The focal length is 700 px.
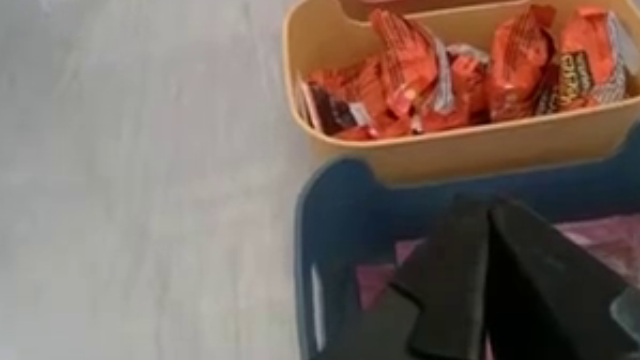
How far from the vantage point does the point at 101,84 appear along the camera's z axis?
392mm

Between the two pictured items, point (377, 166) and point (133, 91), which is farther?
point (133, 91)

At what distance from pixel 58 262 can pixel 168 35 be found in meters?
0.155

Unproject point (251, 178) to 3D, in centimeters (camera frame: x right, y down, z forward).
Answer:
(-3.0, -0.1, 33.3)

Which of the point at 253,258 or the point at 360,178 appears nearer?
the point at 360,178

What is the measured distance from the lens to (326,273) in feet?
0.811

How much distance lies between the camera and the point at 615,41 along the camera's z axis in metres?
0.287

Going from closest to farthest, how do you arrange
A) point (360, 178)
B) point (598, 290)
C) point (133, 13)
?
point (598, 290) < point (360, 178) < point (133, 13)

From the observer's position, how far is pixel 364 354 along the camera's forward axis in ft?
0.206

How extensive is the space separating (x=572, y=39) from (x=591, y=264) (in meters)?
0.250

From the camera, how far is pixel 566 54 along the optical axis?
0.300 meters

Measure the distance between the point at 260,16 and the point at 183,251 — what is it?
0.550ft

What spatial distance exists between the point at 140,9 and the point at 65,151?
117 mm

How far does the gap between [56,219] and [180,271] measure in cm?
6.9

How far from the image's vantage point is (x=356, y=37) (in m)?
0.340

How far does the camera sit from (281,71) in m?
0.381

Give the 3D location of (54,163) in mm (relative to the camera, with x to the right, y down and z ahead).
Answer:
(-125, -9, 356)

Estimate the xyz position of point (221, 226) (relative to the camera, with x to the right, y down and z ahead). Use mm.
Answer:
(-41, 19, 317)

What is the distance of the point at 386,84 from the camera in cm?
30.3

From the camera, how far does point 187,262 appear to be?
1.008ft

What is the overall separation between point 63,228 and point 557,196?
8.41 inches

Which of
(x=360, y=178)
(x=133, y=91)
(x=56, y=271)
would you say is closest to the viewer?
(x=360, y=178)

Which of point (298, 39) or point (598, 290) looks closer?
point (598, 290)
